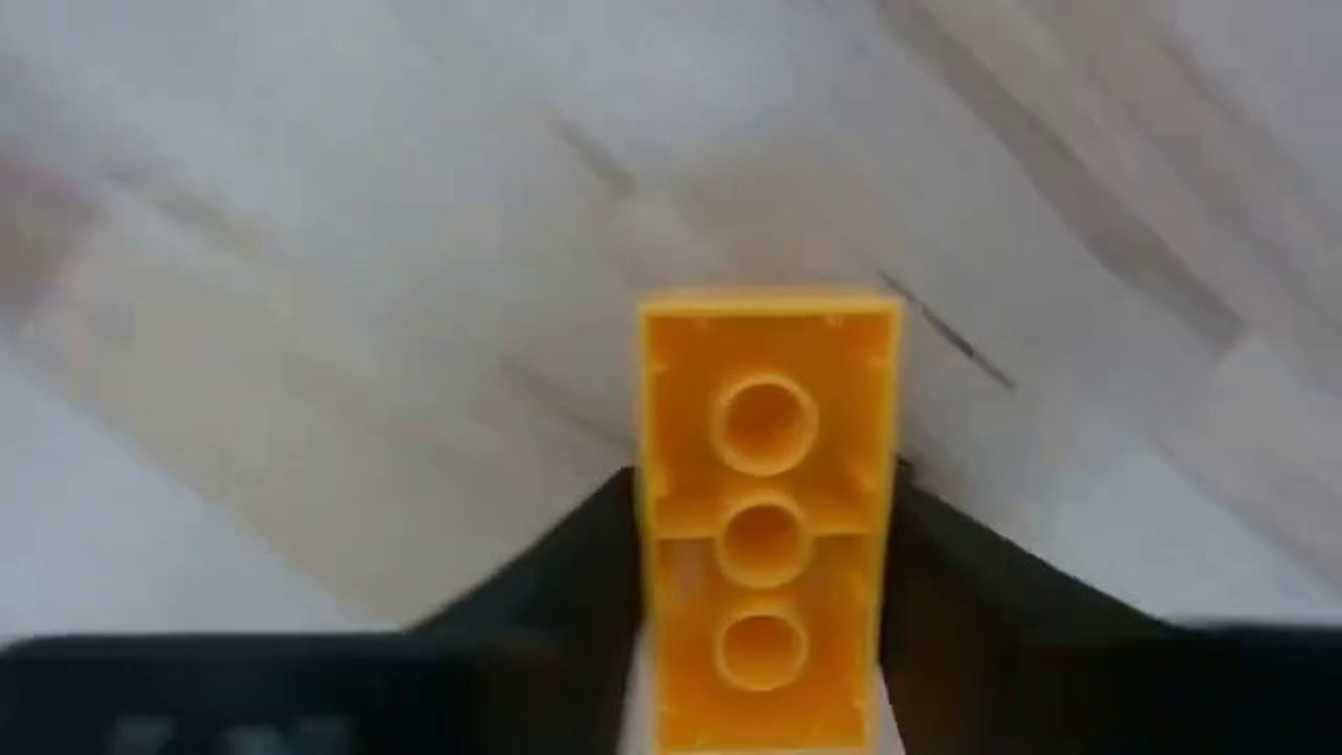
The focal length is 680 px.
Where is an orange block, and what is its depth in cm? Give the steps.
Position in the image: (766, 483)
Edges: (640, 522), (888, 522)
Apparent size = 888 - 640 = 248 px
Real size ~ 3.1 cm
Distance = focal length * real size / apparent size = 680 * 3.1 / 248 = 8.5 cm
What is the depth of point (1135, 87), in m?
0.089
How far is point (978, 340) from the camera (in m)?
0.098
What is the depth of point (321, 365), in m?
0.103
